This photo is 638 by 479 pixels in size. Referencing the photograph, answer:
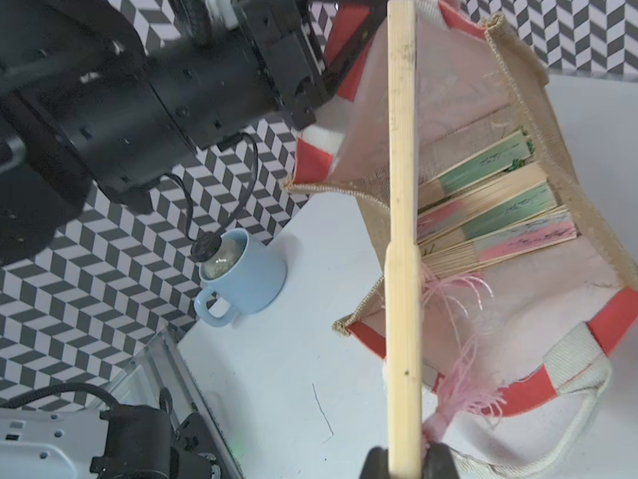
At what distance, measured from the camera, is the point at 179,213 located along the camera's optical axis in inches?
27.14

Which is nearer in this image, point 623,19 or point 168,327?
point 623,19

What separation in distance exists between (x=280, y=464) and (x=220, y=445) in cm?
9.1

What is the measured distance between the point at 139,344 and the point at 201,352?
0.622 ft

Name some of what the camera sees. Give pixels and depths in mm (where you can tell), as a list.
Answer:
- blue mug [242, 275]: 585 mm
- tote bag [591, 221]
- pink tassel [457, 391]

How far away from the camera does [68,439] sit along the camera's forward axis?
1.238ft

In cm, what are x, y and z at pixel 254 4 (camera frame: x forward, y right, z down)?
(22.3, -3.4, -12.1)

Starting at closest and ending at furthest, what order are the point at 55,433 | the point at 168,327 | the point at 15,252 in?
the point at 15,252
the point at 55,433
the point at 168,327

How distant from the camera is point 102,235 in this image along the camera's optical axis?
2.106 ft

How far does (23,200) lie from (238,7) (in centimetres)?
14.3

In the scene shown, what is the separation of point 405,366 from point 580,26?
60.5 cm

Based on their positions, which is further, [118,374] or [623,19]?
[118,374]

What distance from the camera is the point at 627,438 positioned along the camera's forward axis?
0.301 meters

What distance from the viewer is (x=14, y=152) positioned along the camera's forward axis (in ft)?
0.663

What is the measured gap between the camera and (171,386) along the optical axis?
0.623 meters

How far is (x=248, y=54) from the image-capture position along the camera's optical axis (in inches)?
9.30

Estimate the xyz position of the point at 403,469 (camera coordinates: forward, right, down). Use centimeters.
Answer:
(7.7, 1.7, 4.3)

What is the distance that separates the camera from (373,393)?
444 millimetres
